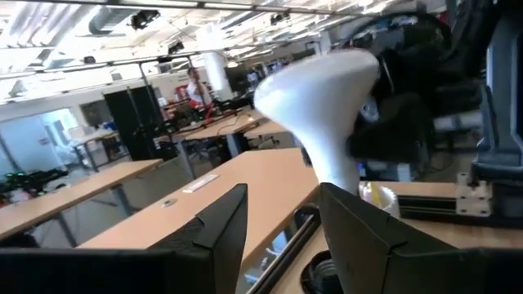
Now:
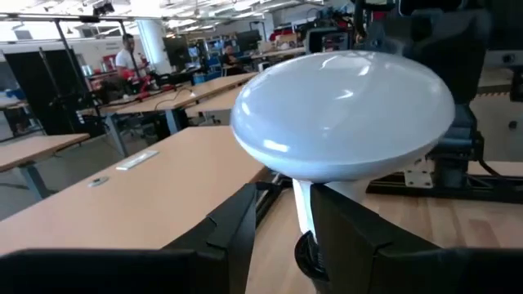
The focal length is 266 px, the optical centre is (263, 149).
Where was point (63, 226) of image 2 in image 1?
[141, 242]
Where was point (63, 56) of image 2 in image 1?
[144, 92]
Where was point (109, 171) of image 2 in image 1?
[177, 194]
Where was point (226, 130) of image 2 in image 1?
[281, 153]
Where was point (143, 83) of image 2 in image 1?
[208, 110]
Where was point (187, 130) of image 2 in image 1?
[245, 154]
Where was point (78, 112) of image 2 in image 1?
[155, 139]
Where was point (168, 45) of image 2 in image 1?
[229, 73]
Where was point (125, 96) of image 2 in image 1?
[193, 123]
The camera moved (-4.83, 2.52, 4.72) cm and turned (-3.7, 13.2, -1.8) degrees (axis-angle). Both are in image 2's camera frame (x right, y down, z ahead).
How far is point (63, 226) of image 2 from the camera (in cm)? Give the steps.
Match in image 1: (141, 242)
Lens distortion: small
Corrected for the turn = (141, 242) rotated by (3.7, -13.2, 1.8) degrees = (57, 230)
Disparity in x = 57 − 63 = -6 px, too small to triangulate
Depth ≈ 73.9 cm
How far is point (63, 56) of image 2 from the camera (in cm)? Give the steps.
Match in image 1: (144, 92)
Lens distortion: small
Corrected for the turn = (144, 92) rotated by (3.7, -13.2, 1.8) degrees = (60, 58)
Disparity in x = 60 − 63 = -3 px, too small to triangulate
Depth ≈ 331.6 cm
